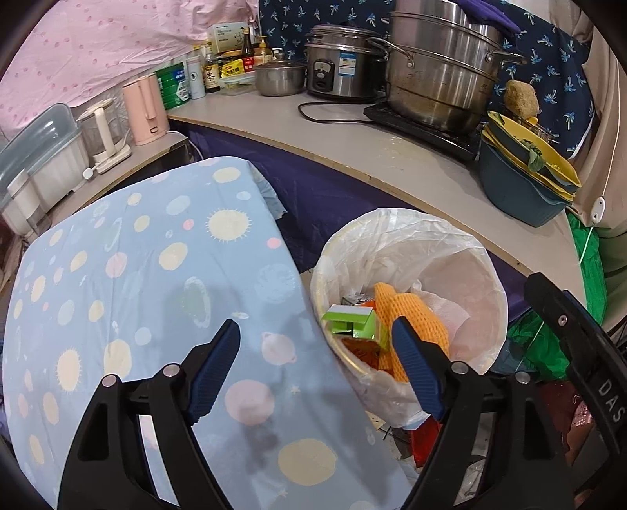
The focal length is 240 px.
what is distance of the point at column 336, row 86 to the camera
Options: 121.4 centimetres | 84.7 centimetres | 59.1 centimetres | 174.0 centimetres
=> 59.1 centimetres
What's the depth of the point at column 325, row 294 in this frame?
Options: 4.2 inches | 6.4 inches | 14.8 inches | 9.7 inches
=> 9.7 inches
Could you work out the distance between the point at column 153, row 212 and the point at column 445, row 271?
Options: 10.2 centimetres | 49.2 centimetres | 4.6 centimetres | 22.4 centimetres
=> 49.2 centimetres
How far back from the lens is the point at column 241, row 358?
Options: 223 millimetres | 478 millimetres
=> 223 millimetres
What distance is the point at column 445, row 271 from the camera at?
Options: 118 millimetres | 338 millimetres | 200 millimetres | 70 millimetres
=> 338 millimetres
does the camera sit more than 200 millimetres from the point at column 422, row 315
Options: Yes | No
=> Yes
